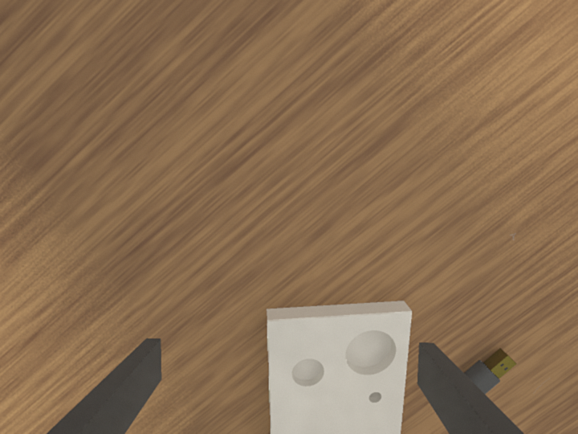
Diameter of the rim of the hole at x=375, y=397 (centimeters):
0.7 centimeters
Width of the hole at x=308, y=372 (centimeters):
1.6 centimeters
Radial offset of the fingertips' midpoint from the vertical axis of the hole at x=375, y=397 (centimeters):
6.8 centimeters
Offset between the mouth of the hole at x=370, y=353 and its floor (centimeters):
0.6 centimeters
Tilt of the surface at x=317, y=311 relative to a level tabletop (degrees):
90 degrees
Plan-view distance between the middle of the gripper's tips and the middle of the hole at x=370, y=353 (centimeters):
4.9 centimeters
